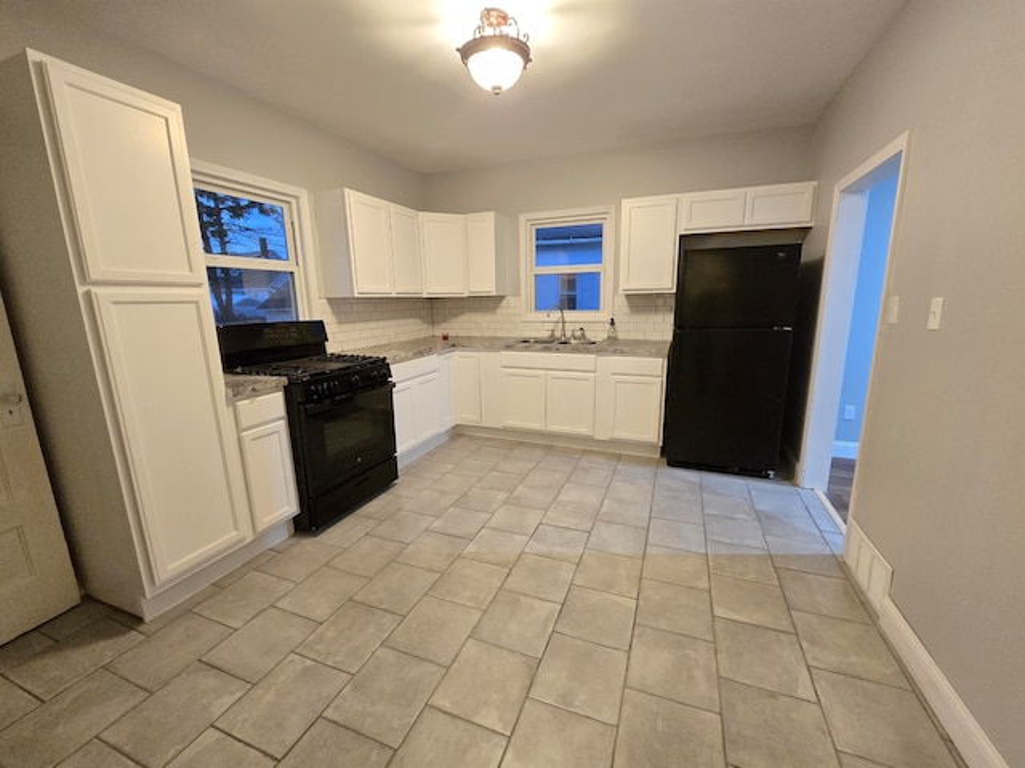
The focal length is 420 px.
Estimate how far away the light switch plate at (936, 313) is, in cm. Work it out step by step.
Endpoints: (938, 296), (933, 330)
True span ≈ 12.2 cm
Span in the image = √((938 - 933)² + (330 - 296)²) = 34 px
Depth = focal length · true span / span in the image = 420 · 12.2 / 34 = 150.7 cm
